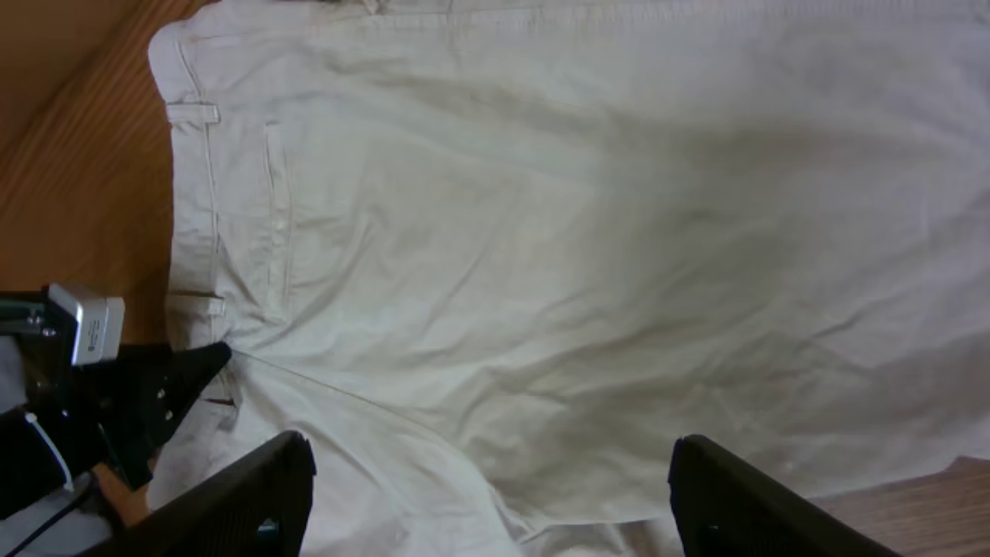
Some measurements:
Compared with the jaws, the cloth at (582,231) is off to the right.
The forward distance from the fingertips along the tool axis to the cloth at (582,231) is 0.21 meters.
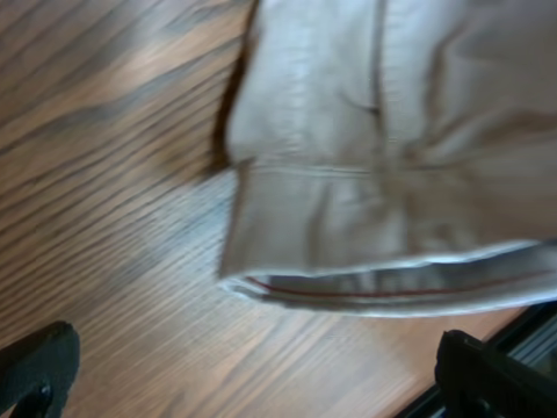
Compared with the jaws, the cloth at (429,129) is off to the right.
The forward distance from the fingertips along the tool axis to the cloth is 0.11 meters.
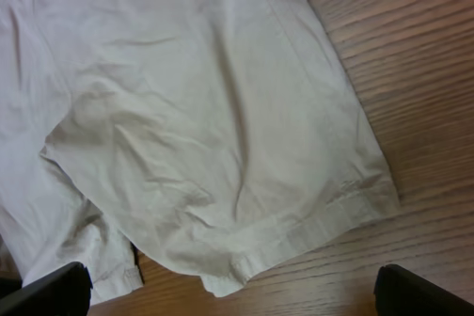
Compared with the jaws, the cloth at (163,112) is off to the left.
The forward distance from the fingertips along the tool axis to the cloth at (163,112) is 0.27 meters.
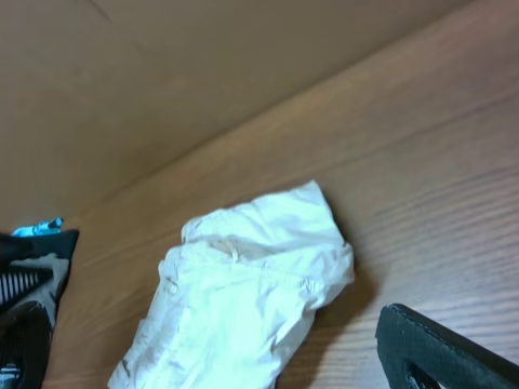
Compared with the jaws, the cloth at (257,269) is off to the right.
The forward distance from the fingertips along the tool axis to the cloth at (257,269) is 0.24 meters.
